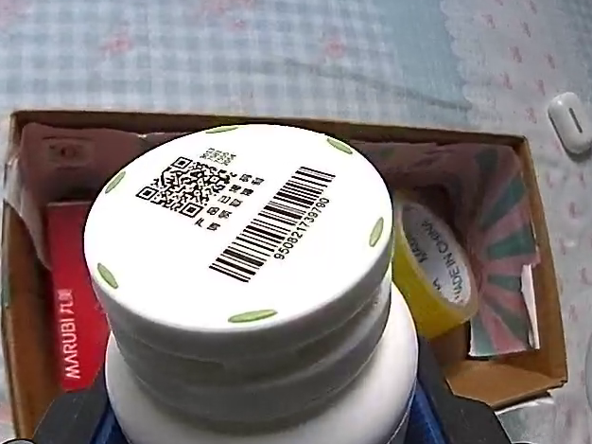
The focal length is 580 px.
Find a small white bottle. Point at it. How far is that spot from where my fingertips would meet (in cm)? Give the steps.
Where the fingertips would meet: pixel (272, 352), depth ≈ 13.1 cm
Small white bottle: pixel (261, 353), depth ≈ 6.7 cm
Forward = object depth - fingertip depth = 6.7 - 13.1 = -6.4 cm
Right of the fingertips ≈ -0.1 cm
Down from the fingertips ≈ -1.7 cm
Distance = sqrt(forward^2 + right^2 + down^2) = sqrt((-6.4)^2 + (-0.1)^2 + (-1.7)^2) = 6.6 cm
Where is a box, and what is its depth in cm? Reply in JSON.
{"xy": [523, 374], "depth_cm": 34.0}
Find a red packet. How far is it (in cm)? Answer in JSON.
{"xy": [82, 331], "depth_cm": 29.0}
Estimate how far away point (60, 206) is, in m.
0.304
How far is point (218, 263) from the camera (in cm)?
7.2
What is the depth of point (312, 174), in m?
0.085
